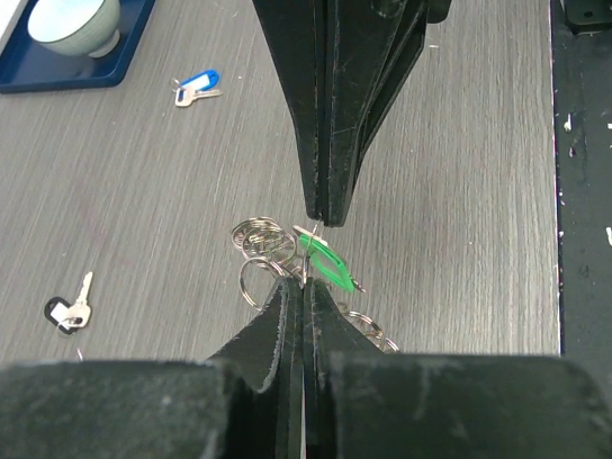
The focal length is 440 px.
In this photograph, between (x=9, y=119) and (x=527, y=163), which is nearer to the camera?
(x=527, y=163)

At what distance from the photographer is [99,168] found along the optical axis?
46.7 cm

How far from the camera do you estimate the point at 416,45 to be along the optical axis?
0.531 ft

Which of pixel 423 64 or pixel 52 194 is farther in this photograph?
pixel 52 194

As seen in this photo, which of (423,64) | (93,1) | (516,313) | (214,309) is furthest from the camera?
(93,1)

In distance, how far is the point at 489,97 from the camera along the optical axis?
0.36 meters

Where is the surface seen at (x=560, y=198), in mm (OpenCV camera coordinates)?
(183, -22, 313)

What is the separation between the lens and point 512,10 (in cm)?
38.9

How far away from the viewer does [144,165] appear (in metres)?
0.45

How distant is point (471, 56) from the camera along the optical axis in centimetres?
38.3

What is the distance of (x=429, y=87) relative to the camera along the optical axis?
383 millimetres

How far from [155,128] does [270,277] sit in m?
0.22

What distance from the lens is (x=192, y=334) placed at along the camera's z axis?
35.8cm

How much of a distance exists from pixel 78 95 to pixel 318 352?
55.1 centimetres

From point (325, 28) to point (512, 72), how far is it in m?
0.31

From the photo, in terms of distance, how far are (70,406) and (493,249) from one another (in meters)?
0.32

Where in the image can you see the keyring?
[254, 235]

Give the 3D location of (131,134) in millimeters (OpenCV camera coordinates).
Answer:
(-186, -101, 473)
